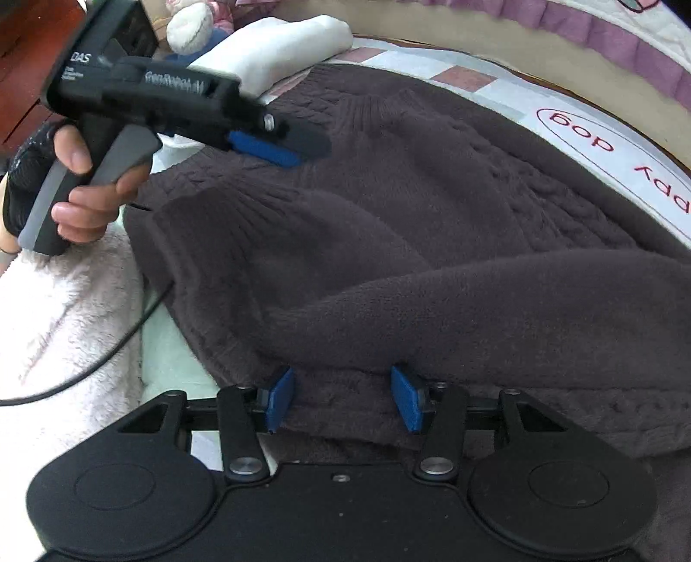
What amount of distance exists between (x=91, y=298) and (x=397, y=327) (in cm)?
20.6

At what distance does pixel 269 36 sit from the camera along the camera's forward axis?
0.37 m

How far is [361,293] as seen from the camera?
15.3 centimetres

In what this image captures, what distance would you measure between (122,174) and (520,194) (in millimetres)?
261

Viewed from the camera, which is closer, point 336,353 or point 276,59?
point 336,353

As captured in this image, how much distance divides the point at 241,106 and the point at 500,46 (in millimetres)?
399

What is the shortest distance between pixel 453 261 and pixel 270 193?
0.14m

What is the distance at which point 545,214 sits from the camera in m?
0.19

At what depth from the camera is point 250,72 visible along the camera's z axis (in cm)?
36.5

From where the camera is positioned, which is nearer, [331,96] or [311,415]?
[311,415]

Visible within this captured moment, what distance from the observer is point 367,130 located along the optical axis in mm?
257

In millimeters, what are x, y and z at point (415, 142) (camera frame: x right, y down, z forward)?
(57, -128, 235)

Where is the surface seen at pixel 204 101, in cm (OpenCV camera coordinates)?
(-5.9, -8.4, 10.8)

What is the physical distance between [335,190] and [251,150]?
0.276 feet

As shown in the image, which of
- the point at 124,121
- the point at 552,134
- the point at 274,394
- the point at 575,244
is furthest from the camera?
the point at 552,134

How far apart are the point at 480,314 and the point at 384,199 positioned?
11.8 centimetres

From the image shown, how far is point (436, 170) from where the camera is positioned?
0.22m

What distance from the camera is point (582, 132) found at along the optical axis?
9.15 inches

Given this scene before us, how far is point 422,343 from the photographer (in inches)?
5.84

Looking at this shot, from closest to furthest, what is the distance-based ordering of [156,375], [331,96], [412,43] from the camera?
1. [156,375]
2. [331,96]
3. [412,43]

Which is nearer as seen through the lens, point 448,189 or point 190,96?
point 190,96

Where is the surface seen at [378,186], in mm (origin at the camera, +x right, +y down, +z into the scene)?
(25, -86, 232)

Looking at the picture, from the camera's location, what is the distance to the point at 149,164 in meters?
0.16
